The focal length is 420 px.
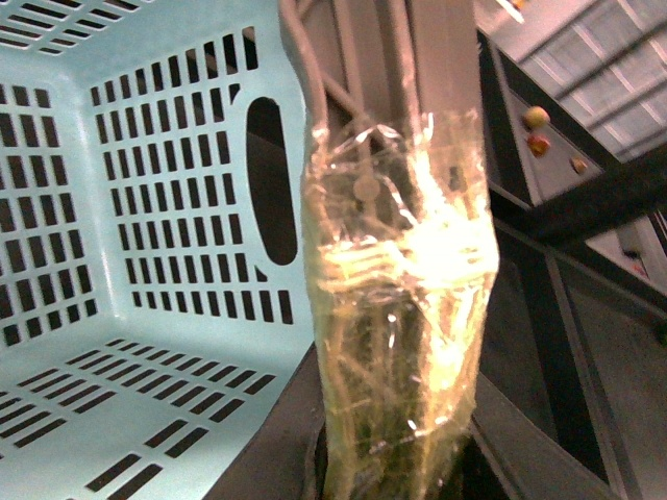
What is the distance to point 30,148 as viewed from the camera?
287 millimetres

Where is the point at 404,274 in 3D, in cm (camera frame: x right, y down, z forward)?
(1.1, 0.3, 6.7)

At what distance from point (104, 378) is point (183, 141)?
0.574 feet

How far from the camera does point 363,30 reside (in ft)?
0.213

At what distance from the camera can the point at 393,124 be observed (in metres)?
0.068

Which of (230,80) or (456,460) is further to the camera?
(230,80)

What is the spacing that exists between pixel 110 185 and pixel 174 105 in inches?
3.48

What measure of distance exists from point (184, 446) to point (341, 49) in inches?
8.74

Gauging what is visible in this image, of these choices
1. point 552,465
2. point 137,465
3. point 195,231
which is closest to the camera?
point 552,465

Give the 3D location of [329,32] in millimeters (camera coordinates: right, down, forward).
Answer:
(0, -35, 65)

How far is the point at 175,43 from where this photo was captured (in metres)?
0.271

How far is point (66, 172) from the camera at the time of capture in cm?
31.6

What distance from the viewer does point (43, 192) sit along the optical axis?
0.300 meters

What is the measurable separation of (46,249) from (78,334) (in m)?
0.068

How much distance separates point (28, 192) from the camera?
0.952 ft

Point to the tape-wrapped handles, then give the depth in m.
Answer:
(401, 293), 0.067 m

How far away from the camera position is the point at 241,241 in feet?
0.968

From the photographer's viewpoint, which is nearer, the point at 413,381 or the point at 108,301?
the point at 413,381
